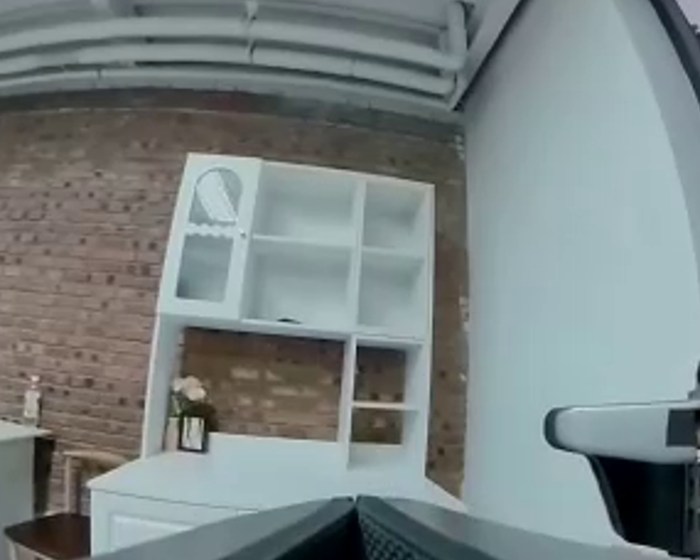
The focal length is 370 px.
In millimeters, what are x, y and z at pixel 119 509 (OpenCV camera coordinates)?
(-595, 574, 742)

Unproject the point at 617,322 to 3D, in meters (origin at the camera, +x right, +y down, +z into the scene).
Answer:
(0.701, 0.098, 0.839)

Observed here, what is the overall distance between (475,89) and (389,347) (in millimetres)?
1505

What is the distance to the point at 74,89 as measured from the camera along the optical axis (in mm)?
1745

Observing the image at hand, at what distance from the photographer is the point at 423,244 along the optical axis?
1.49 metres

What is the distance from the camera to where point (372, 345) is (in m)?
1.47

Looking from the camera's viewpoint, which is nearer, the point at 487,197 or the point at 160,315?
the point at 160,315

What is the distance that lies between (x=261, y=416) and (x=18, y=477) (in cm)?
105.5

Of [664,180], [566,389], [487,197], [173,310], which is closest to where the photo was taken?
[664,180]

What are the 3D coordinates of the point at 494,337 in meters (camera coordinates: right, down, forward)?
(0.612, 0.236, 1.481)

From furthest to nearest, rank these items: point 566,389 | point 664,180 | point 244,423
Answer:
1. point 244,423
2. point 566,389
3. point 664,180

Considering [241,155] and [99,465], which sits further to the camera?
[241,155]

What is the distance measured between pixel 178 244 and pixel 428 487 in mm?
1216

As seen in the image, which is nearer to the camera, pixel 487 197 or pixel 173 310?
pixel 173 310

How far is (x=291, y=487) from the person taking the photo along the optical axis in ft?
3.20

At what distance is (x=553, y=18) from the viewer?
1.20m

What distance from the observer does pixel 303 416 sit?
150.2cm

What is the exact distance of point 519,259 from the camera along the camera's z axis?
136.9 cm

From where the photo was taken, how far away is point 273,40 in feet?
5.26

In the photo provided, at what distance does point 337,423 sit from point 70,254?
1489 mm

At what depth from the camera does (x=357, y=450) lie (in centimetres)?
138.9

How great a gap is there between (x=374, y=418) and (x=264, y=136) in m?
1.49

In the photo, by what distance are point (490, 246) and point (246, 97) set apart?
1475mm
